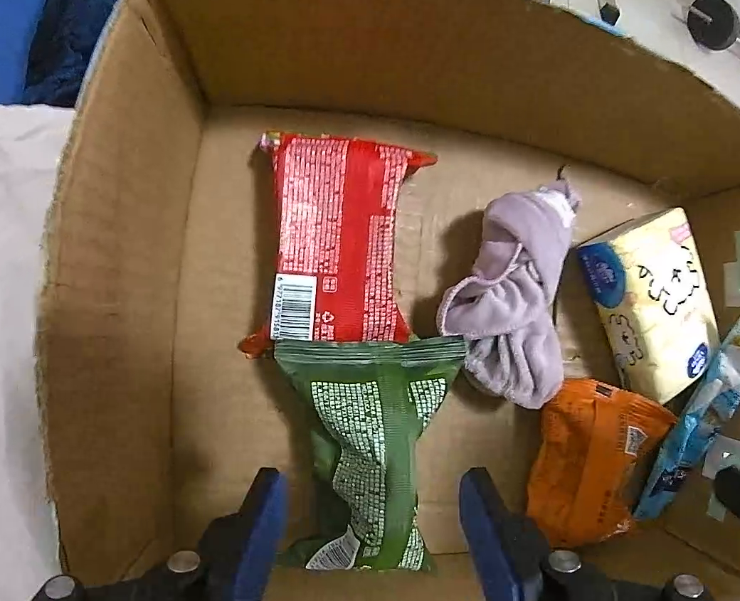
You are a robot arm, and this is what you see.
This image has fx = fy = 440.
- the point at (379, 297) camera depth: 18 centimetres
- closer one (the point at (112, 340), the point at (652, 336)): the point at (112, 340)
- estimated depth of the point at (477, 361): 20 centimetres
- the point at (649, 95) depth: 16 centimetres
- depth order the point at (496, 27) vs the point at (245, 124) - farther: the point at (245, 124)
